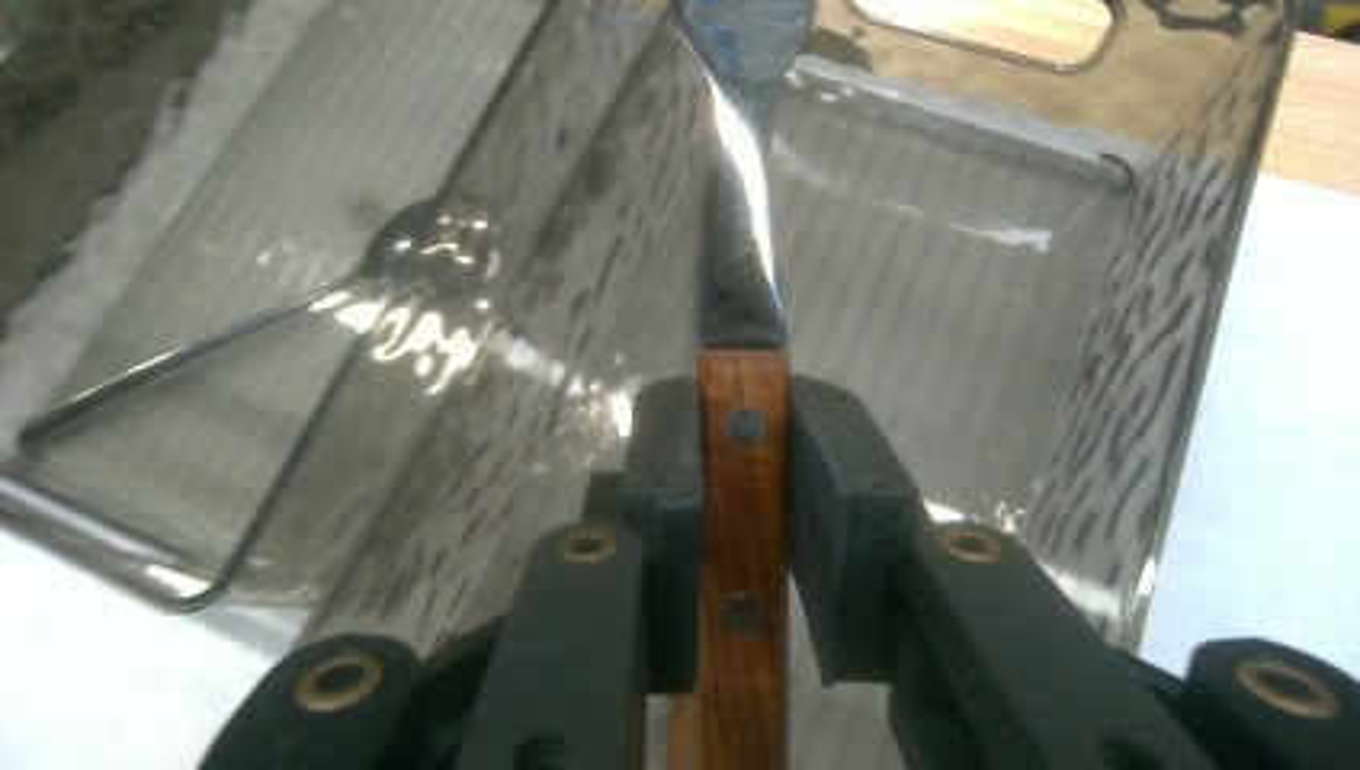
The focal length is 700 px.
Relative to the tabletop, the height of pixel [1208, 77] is 42 mm.
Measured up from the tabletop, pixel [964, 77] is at 16 mm.
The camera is 224 mm above the tabletop.
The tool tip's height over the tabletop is 115 mm.
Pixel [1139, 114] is 24 mm above the tabletop.
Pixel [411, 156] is 0 mm above the tabletop.
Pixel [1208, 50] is 48 mm above the tabletop.
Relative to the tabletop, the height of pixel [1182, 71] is 40 mm.
